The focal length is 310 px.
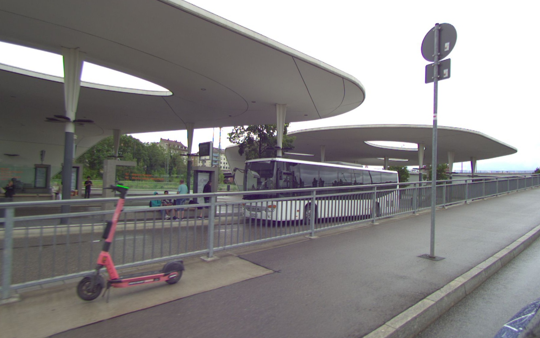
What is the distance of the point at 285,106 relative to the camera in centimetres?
1981

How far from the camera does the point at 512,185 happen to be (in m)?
18.5

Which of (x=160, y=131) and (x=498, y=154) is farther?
(x=498, y=154)

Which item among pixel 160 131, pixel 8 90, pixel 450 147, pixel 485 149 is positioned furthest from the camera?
pixel 485 149

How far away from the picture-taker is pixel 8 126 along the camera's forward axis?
106 feet

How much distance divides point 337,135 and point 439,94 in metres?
28.9

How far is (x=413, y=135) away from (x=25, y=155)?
42844 millimetres

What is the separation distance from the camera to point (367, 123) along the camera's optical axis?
30.4 metres

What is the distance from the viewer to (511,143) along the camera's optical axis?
132 feet

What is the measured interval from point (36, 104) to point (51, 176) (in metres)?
19.2

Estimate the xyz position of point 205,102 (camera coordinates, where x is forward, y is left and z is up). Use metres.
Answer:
(20.91, 4.34, 4.24)

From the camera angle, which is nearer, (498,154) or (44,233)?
(44,233)

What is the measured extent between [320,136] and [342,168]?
1807cm

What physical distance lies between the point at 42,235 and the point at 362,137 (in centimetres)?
2939

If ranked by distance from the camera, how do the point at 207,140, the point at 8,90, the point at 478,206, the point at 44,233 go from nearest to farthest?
1. the point at 44,233
2. the point at 478,206
3. the point at 207,140
4. the point at 8,90

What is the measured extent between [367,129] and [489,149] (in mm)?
21422

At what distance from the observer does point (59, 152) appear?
38037 mm

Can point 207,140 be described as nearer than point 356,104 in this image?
Yes

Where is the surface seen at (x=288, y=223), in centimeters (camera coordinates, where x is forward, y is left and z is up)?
(1520, -88, -255)

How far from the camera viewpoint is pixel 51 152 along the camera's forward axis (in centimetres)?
3744

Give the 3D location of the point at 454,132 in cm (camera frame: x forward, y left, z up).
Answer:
(3153, -1820, 341)

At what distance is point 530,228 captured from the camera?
7587mm

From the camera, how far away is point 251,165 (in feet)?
51.0
